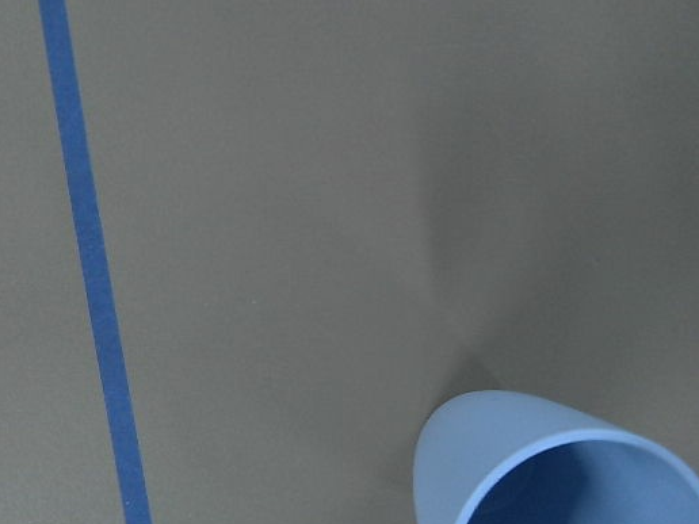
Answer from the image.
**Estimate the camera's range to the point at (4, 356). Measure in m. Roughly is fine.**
0.25 meters

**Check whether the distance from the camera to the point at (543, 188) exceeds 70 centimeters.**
no

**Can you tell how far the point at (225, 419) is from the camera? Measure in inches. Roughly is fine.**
10 inches

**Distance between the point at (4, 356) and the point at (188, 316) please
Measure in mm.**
74 millimeters

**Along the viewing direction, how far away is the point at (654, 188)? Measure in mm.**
271 millimeters

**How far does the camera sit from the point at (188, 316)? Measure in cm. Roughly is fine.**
26 centimeters

